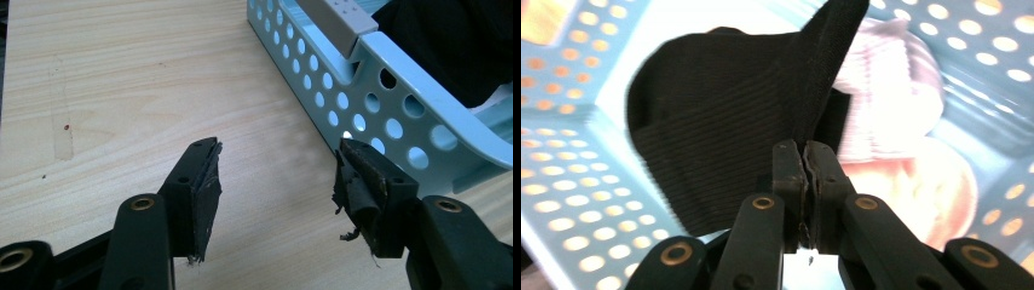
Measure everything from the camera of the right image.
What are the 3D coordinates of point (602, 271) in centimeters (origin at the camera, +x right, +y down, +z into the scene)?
(-9.9, 7.2, 14.8)

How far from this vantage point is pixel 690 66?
204 millimetres

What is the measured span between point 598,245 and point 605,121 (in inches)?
5.15

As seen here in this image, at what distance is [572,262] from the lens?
0.142m

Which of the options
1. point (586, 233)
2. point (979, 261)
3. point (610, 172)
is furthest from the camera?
point (610, 172)

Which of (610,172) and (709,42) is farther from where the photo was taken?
(610,172)

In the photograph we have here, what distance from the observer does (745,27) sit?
0.205 metres

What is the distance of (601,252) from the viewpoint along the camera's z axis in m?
0.158

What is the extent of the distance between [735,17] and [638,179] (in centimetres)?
15.9

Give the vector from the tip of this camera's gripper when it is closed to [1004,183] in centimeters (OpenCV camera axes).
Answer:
(11.2, 1.4, 2.6)

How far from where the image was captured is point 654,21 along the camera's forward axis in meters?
0.237

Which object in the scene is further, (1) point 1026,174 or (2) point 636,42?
(2) point 636,42

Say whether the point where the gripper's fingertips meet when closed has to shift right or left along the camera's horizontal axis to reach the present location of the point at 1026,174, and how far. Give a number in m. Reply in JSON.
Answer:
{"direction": "right", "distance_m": 0.119}

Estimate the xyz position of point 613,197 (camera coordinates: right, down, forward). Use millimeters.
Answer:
(-129, 42, 206)

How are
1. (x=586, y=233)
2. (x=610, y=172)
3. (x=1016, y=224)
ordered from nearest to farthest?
1. (x=1016, y=224)
2. (x=586, y=233)
3. (x=610, y=172)

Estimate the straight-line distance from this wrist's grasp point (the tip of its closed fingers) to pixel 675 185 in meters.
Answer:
0.115

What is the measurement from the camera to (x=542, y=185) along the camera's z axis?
17.7 cm

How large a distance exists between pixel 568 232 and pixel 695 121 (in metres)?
0.101

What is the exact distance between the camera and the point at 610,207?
19.5 cm

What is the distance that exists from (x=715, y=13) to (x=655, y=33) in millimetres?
61

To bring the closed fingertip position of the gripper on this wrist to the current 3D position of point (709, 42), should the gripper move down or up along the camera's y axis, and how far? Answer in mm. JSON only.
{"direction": "up", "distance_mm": 86}

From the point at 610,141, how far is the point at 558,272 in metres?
0.133

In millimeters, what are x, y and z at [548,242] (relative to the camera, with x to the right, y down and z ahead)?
(-127, 54, 145)

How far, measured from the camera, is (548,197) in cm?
17.1

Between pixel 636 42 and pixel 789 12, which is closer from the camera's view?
pixel 789 12

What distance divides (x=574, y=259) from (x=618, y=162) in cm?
10.4

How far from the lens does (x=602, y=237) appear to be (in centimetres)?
16.9
